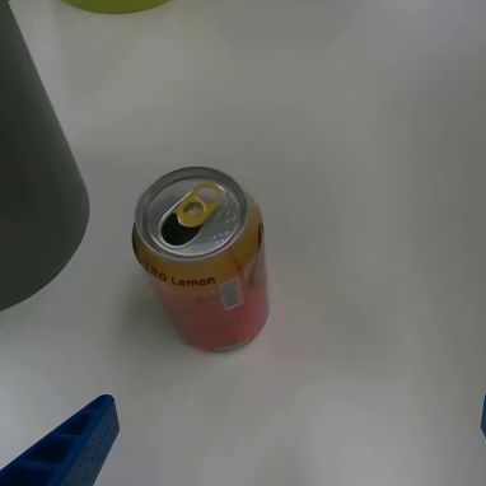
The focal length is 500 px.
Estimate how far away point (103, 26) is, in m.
0.491
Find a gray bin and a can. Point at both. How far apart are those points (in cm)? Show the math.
Gray bin: at (32, 200), depth ≈ 30.4 cm
Can: at (205, 275), depth ≈ 23.8 cm
Difference in the image plane ≈ 12.7 cm
Depth difference = 30.4 - 23.8 = 6.6 cm
Distance = √(difference in the image plane² + depth difference²) = √(12.7² + 6.6²) = 14.3 cm
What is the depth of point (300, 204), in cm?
39.5
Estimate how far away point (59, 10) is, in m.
0.501
